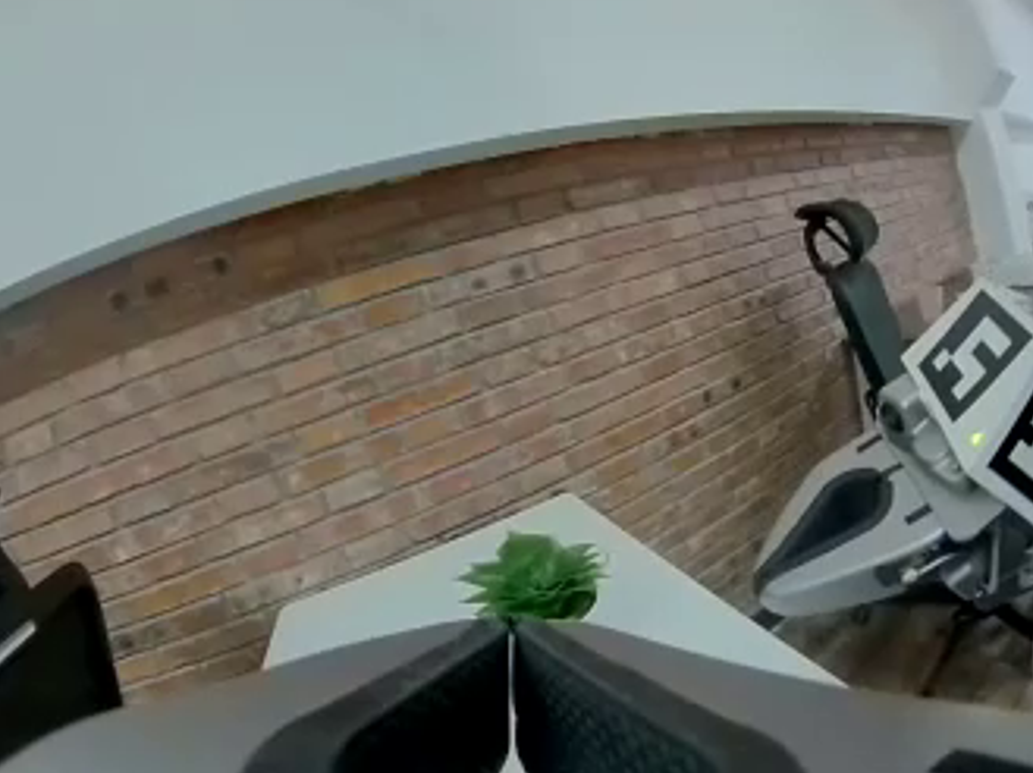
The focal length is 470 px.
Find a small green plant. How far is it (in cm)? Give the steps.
Location: (547, 579)
Edges: (463, 576), (601, 576)
Span in pixels = 601 - 463 = 138 px
Real span ≈ 14.0 cm
Distance from the camera = focal length × real span / span in pixels = 470 × 14.0 / 138 = 47.7 cm
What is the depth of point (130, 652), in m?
0.698
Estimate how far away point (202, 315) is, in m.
0.747
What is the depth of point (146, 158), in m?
0.591
